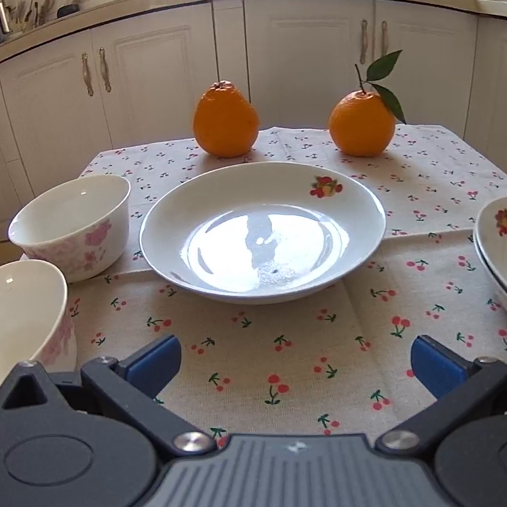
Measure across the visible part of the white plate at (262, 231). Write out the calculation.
Real size ≈ 17.3 cm
Edge pixels: (140, 233), (384, 233)
Size in the image = 384 - 140 = 244 px
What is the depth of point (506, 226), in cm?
26.1
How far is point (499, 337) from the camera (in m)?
0.20
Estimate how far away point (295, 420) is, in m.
0.17
